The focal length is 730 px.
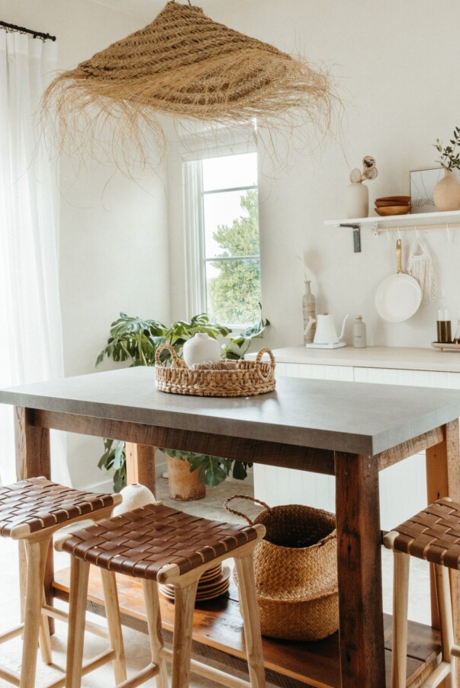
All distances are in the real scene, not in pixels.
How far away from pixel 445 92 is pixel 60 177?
207 cm

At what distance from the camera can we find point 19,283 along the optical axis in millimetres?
3644

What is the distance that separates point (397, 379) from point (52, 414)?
63.0 inches

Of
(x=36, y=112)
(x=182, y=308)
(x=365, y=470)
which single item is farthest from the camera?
(x=182, y=308)

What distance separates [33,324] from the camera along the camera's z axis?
371cm

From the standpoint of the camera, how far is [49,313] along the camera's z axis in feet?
12.4

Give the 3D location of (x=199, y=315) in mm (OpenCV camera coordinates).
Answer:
(-191, -184, 4593)

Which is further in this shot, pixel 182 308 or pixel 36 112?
pixel 182 308

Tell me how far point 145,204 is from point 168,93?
2130 millimetres

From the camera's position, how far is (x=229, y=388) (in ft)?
7.32

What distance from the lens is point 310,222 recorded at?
4.13m

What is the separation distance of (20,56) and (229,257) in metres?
1.68

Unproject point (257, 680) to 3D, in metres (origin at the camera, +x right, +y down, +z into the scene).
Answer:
(0.07, 0.84, 1.88)

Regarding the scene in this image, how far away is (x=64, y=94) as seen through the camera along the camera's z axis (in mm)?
2389

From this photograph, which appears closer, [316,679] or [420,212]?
[316,679]

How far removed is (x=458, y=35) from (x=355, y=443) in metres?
2.70

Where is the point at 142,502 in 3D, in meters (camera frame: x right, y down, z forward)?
(-0.31, 0.57, 2.65)

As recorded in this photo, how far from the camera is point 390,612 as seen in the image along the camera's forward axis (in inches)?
104

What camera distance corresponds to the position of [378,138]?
385 cm

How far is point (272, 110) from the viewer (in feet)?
8.46

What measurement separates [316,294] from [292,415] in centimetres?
232

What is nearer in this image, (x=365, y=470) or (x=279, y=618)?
(x=365, y=470)

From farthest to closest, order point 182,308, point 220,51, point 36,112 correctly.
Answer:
point 182,308 > point 36,112 > point 220,51
